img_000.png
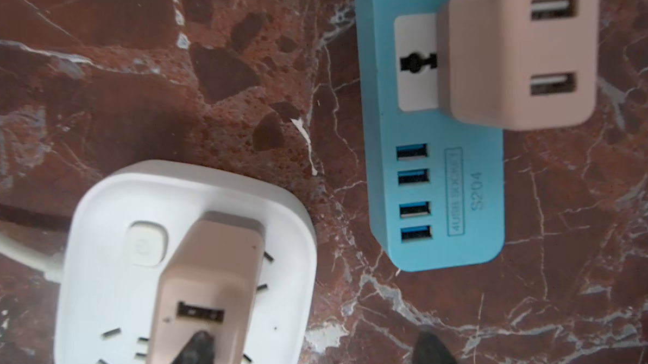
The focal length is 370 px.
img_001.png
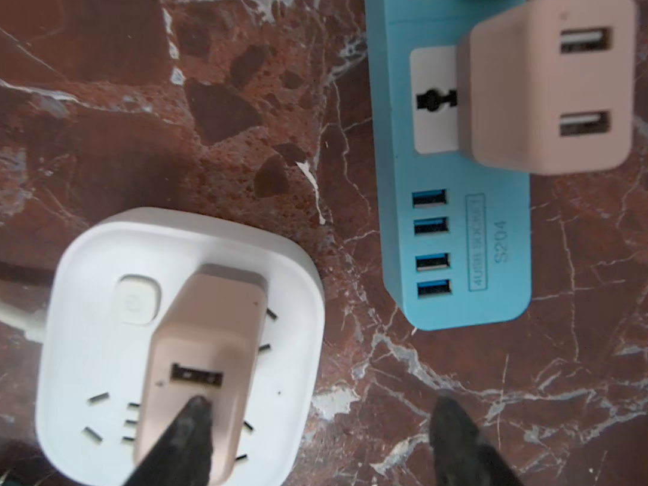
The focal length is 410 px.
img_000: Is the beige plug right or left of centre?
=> Right.
